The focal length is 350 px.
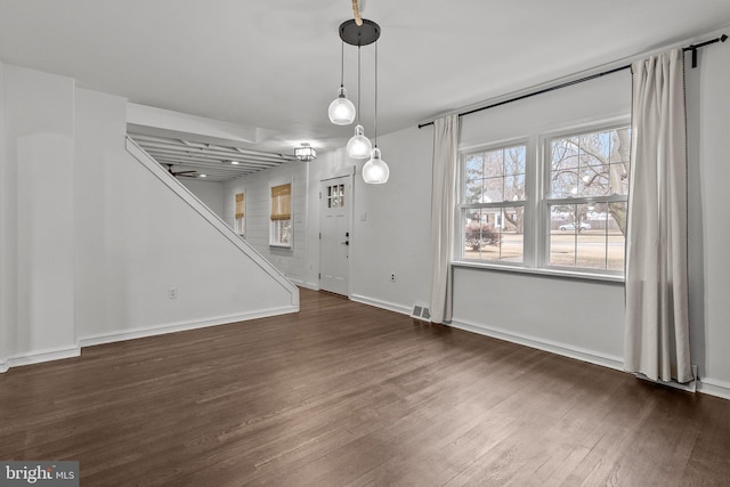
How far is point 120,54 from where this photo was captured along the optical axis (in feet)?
9.79

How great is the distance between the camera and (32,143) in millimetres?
3207

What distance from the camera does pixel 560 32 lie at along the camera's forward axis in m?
2.63

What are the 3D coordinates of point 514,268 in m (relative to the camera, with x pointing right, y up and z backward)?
(1.65, -0.28, -3.90)

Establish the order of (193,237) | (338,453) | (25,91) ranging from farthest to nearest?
(193,237) > (25,91) > (338,453)

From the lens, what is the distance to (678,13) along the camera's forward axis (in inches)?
94.7

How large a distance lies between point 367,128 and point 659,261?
3707 mm

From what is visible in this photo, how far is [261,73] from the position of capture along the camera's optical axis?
3352mm

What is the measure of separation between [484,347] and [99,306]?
162 inches

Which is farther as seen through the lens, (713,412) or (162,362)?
(162,362)

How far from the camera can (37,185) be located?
3.24 meters

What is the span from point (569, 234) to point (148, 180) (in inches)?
181

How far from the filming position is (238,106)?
4281 mm

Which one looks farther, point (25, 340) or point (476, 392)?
point (25, 340)

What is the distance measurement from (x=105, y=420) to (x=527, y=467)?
2.51 m

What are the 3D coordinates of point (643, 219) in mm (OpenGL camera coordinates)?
(2285, 196, -2904)

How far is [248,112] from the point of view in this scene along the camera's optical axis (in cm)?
448

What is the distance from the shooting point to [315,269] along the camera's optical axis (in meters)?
7.14

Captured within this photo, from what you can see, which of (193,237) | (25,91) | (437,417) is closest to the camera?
(437,417)

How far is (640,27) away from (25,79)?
508cm

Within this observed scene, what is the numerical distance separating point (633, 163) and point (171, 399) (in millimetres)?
4050

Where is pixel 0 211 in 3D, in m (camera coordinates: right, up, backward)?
(-3.17, 0.28, -3.08)

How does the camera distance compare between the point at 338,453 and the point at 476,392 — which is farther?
the point at 476,392
